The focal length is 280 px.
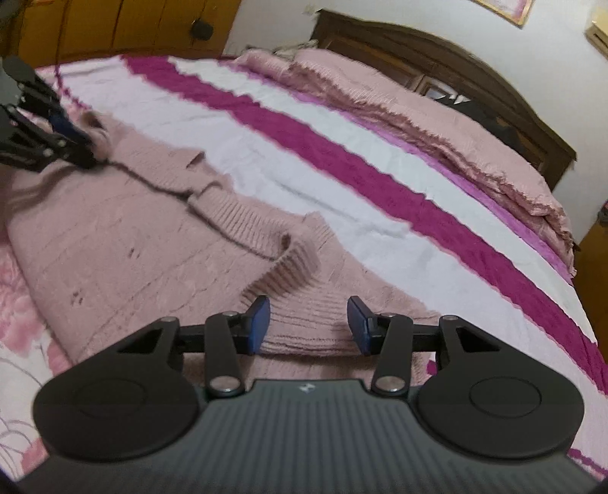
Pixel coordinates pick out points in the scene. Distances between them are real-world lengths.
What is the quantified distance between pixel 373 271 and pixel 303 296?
0.12 meters

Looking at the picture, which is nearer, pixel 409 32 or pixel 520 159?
pixel 520 159

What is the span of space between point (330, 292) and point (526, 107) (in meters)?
2.02

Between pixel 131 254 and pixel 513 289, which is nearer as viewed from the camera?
pixel 131 254

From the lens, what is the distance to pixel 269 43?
6.726ft

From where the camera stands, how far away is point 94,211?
0.514 ft

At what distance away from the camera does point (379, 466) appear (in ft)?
0.11

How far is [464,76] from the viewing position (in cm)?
145.2

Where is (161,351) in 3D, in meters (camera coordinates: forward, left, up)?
(0.067, 0.041, -0.033)

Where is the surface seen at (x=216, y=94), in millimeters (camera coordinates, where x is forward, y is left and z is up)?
(573, 215, 326)

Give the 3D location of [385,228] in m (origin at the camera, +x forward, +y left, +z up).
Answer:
(0.336, -0.094, 0.007)

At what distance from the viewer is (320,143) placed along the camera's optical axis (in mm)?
526

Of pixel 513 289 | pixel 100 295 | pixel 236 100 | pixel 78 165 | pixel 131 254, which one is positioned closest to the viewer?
pixel 100 295

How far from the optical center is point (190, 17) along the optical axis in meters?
1.70

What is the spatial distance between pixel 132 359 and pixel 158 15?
2.50m

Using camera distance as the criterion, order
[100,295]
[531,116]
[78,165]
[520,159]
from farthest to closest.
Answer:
[531,116] > [520,159] > [78,165] > [100,295]

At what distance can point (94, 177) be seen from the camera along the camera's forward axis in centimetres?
19.6

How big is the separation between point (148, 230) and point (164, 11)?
241.3cm

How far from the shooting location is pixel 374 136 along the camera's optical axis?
76.0 centimetres

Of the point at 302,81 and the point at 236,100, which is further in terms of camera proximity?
the point at 302,81

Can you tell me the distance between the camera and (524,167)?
1.05 meters

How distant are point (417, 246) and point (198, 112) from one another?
41.0 centimetres

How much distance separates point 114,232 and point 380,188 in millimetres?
403
